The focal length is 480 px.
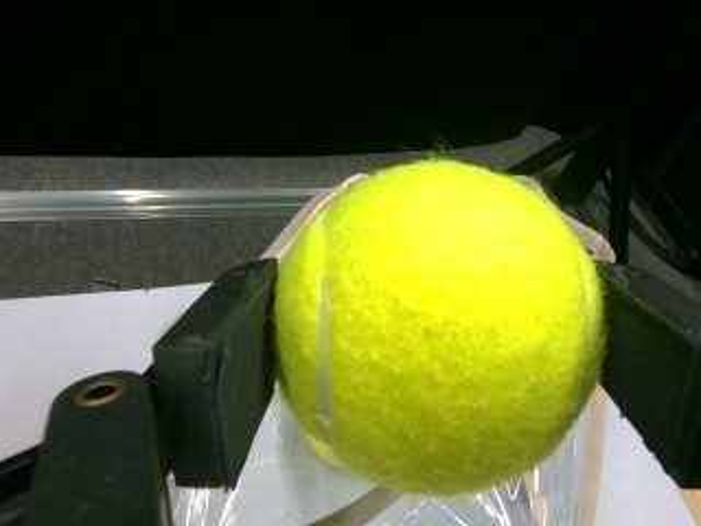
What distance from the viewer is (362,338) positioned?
0.246 feet

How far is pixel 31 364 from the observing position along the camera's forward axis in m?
0.338

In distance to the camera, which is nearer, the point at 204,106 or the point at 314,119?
the point at 204,106

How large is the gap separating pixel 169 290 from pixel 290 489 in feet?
0.580

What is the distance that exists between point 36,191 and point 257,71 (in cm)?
64.5

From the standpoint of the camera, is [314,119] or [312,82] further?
[314,119]

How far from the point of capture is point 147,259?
1.235 meters

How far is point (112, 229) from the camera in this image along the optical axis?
4.180ft

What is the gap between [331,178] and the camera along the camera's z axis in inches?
56.27

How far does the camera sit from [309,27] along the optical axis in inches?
41.54

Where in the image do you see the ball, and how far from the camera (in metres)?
[439, 323], 0.071 metres

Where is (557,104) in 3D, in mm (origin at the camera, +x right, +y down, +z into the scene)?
(680, -522, 1502)

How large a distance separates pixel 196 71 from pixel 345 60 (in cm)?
33.8

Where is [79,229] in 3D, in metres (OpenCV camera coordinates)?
(-0.677, -0.086, 1.261)

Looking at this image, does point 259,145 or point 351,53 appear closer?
point 351,53

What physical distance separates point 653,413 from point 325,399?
54 mm

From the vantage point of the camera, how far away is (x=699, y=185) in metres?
1.270

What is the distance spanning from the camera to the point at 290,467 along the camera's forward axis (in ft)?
1.053
